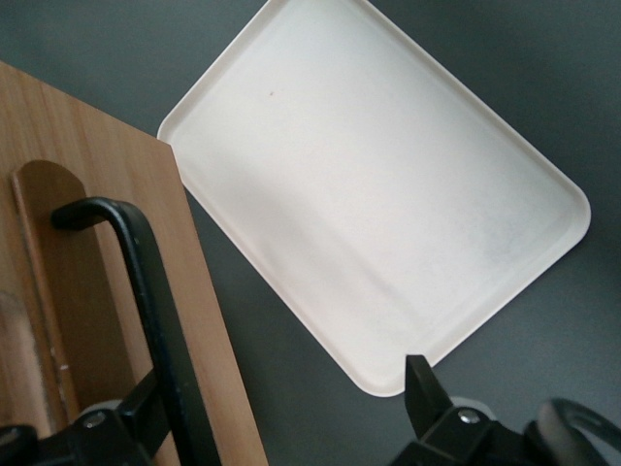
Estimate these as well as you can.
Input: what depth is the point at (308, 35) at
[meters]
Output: 0.393m.
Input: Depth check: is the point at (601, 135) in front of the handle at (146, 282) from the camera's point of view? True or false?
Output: false
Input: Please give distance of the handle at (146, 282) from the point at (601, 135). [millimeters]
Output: I get 389mm.
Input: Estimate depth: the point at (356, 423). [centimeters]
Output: Approximately 37.6cm.
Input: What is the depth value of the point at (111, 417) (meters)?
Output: It's about 0.099m away.
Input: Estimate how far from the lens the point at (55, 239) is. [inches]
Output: About 5.6in.
